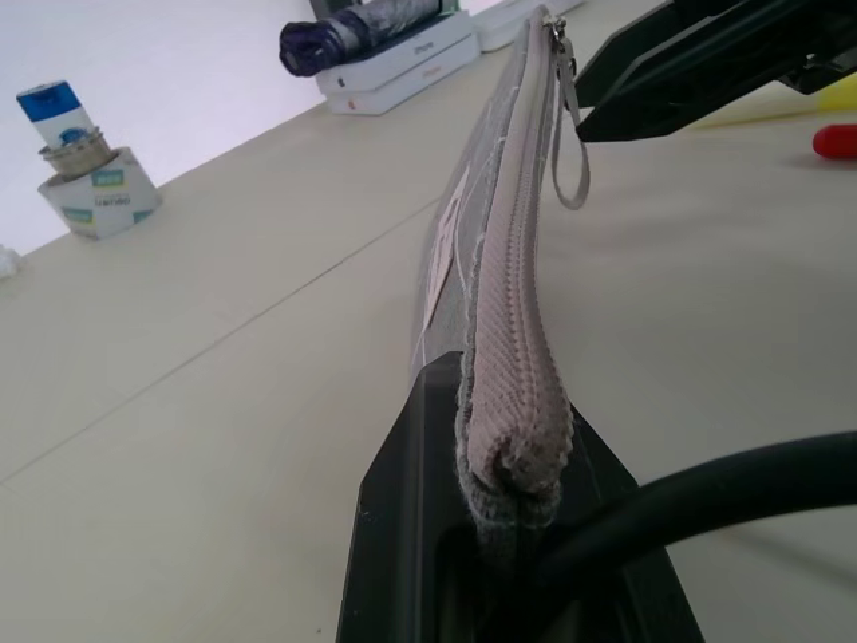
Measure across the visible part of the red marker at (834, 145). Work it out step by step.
Actual span ≈ 1.7 cm
Opposite edges: (834, 125), (834, 158)
Span in the image = 158 - 125 = 33 px
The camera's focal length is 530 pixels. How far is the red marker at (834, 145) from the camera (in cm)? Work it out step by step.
Depth = focal length × actual span / span in the image = 530 × 1.7 / 33 = 27.3 cm
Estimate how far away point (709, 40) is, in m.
0.153
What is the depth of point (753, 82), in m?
0.158
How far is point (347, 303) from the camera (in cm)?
29.7
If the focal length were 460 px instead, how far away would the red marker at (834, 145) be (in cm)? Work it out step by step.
Depth = focal length × actual span / span in the image = 460 × 1.7 / 33 = 23.7 cm
